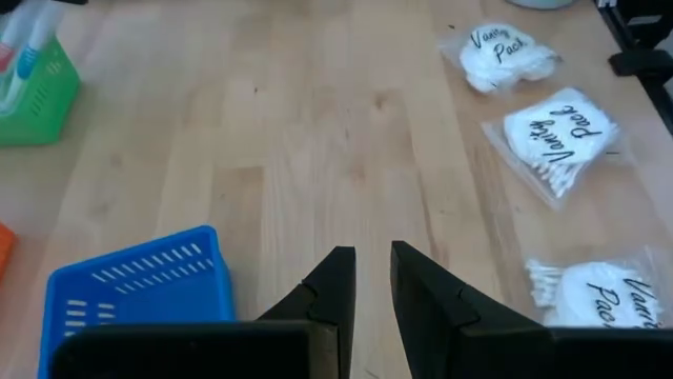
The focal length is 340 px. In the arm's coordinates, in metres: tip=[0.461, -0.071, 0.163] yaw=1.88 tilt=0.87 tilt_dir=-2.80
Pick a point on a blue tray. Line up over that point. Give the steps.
Blue tray: at (138, 290)
Spot straight below the gripper: (363, 327)
Gap right in the image: about -0.177 m
Gap up in the image: about 0.028 m
Image right, in the arm's axes = (cos(yaw), sin(yaw)) = (cos(1.88), sin(1.88)) = (-0.304, 0.953)
Image up, in the arm's axes = (-sin(yaw), cos(yaw)) = (-0.953, -0.304)
Move = gap right * image right + gap up * image up = -0.177 * (-0.304, 0.953) + 0.028 * (-0.953, -0.304) = (0.027, -0.177) m
New position = tip + move = (0.461, -0.071) + (0.027, -0.177) = (0.488, -0.248) m
Distance to move = sqrt(0.027^2 + (-0.177)^2) = 0.179 m
Lined up before the move (within 0.02 m)? 0.179 >= 0.02, so no
